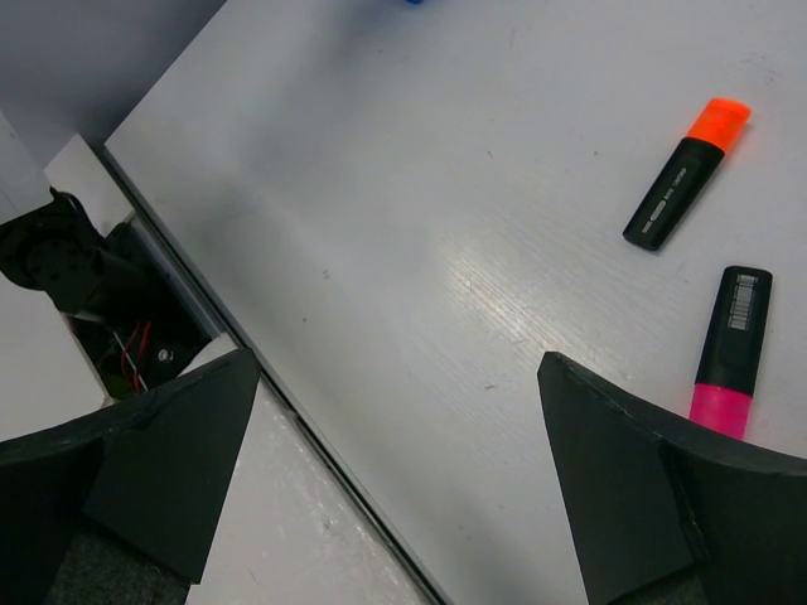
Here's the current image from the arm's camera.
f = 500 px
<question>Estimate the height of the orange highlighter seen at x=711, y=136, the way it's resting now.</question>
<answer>1.6 cm</answer>
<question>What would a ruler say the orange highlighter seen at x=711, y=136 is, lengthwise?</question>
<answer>10.8 cm</answer>
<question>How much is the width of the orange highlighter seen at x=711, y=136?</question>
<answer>2.6 cm</answer>
